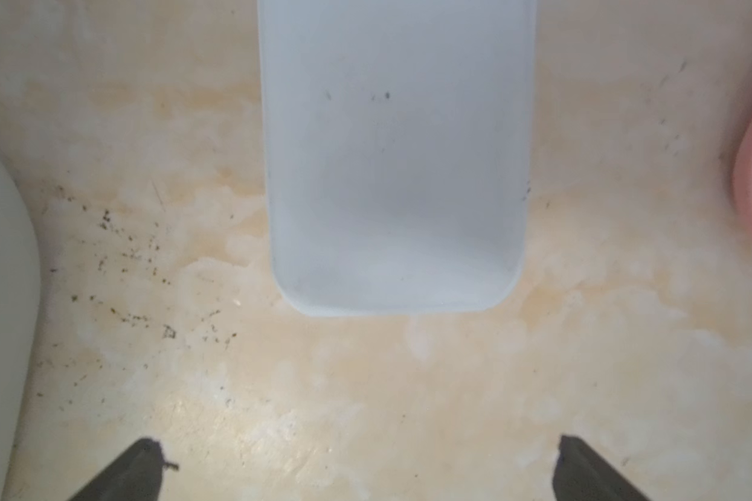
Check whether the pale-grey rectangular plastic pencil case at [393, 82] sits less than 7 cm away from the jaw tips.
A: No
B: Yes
A: No
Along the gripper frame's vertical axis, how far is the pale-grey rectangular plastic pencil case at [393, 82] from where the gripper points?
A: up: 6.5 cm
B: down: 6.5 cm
A: up: 6.5 cm
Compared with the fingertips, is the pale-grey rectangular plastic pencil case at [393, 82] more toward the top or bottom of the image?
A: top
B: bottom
A: top
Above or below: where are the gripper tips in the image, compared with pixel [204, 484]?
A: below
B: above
B: above
